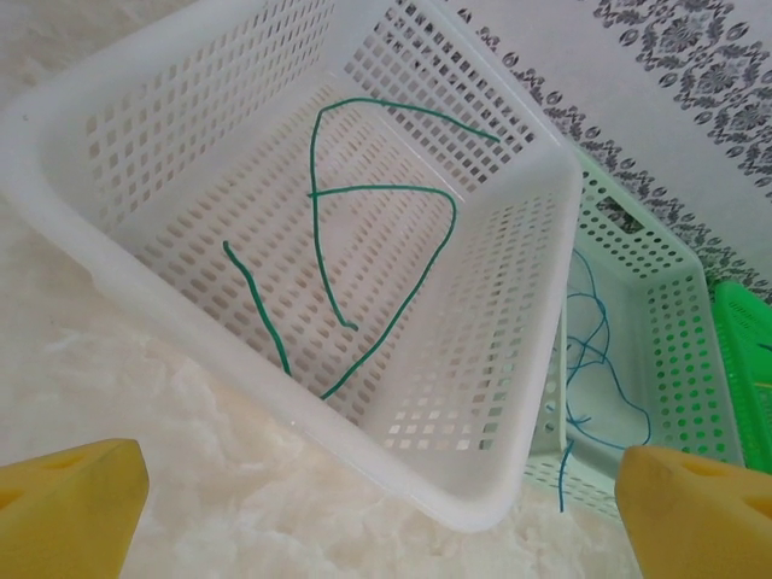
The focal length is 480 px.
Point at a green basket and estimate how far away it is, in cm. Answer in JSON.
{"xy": [743, 316], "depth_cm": 59.8}
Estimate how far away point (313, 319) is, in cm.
31.7
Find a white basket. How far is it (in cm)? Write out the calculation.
Location: (159, 151)
Edges: (120, 43), (551, 342)
Size in the image = sqrt((551 - 120)^2 + (342 - 43)^2) = 525 px
True size ≈ 26.6 cm
Depth = focal length * true size / size in the image = 480 * 26.6 / 525 = 24.3 cm
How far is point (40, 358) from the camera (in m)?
0.228
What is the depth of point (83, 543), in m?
0.077
